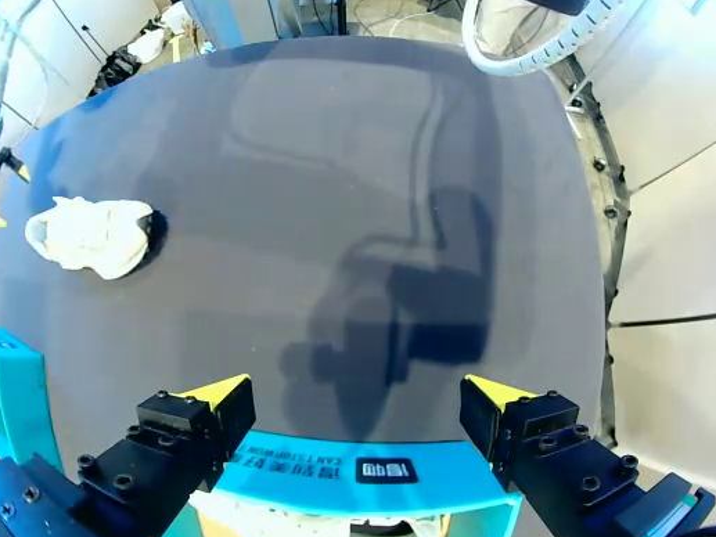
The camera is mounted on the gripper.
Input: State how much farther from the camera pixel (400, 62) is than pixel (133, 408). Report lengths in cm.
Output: About 10 centimetres
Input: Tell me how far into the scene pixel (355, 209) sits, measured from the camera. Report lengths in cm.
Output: About 35 centimetres
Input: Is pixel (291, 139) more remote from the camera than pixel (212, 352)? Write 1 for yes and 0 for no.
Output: 1
